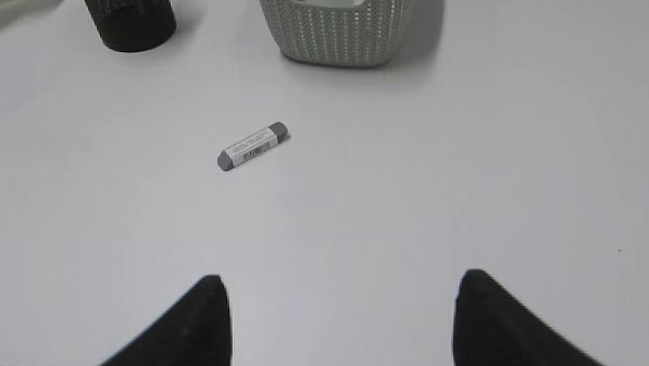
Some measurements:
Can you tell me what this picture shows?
A small stick-shaped item with a white label and grey ends lies on a pale surface, with a grey textured basket and a black round container partly in view behind it and two dark gripper fingers at the bottom.

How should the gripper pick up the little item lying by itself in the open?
Line the fingers up across its narrow width and close them gently around its middle.

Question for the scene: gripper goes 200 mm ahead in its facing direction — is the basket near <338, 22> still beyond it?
yes

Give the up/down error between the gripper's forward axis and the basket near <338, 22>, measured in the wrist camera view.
Should be 22 mm up.

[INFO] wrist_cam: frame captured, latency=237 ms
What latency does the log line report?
237 ms

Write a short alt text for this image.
Gripper facing a small labelled stick on a pale surface

